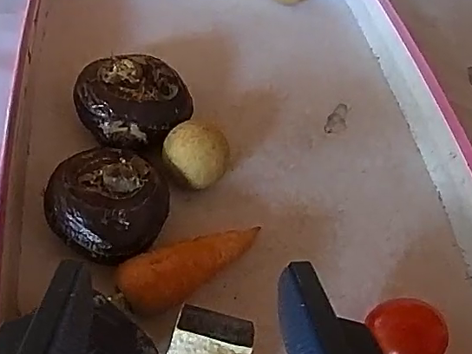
(1) Scanning the image like a line of English text, which would you come to first, the small pale fruit located at (193, 149) or the red tomato located at (410, 330)?
Solution: The small pale fruit.
(2) Cropping in from just one edge, from which edge, bottom or top, would the red tomato located at (410, 330) survive longer than the small pale fruit located at (193, 149)?
Solution: Top.
(3) To set a cup at the far right of the pair in the image, next to which object should it go, the small pale fruit located at (193, 149) or the red tomato located at (410, 330)?
Solution: The red tomato.
